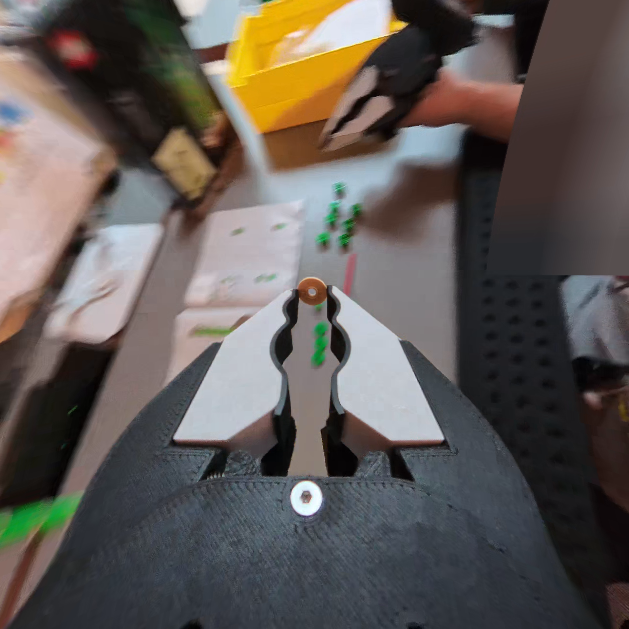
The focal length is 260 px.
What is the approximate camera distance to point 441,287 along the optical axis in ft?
1.100

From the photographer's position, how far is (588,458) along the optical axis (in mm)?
231

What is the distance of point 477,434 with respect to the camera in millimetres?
65

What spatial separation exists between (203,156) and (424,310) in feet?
1.429

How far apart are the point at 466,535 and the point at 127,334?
512mm

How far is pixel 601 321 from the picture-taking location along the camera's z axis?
0.899ft

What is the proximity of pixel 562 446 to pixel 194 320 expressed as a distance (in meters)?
0.445

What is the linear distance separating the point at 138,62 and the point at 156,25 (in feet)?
0.196

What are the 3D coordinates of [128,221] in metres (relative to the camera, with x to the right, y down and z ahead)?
(-0.380, -0.190, 0.539)

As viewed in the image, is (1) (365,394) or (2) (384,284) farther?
(2) (384,284)

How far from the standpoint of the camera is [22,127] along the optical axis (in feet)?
1.072

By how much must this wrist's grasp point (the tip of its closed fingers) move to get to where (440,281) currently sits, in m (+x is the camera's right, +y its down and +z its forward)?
(0.162, -0.028, 0.185)

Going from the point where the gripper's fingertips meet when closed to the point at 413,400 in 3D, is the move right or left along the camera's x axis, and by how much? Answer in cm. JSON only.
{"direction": "right", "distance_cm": 2.8}

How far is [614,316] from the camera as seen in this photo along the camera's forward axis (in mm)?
264

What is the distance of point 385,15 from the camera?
17.10 inches

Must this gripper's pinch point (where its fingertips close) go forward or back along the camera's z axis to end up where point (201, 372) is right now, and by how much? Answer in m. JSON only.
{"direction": "back", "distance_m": 0.070}

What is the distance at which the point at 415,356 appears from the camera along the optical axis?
8.9 centimetres

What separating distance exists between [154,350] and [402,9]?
494 millimetres

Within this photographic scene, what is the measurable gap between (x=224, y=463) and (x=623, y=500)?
1.378 ft

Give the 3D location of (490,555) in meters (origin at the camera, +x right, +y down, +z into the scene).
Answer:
(0.029, 0.039, 0.043)

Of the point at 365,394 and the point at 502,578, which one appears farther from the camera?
the point at 365,394

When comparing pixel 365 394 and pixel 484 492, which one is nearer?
pixel 484 492

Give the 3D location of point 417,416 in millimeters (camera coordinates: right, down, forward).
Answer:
(27, 27, 69)

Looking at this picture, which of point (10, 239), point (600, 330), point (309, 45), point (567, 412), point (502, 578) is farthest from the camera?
point (309, 45)

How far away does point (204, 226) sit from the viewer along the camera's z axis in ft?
1.572

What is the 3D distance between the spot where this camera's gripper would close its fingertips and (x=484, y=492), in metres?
0.116

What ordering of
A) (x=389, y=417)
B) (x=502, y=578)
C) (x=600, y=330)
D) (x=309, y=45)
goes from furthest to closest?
(x=309, y=45) > (x=600, y=330) > (x=389, y=417) > (x=502, y=578)
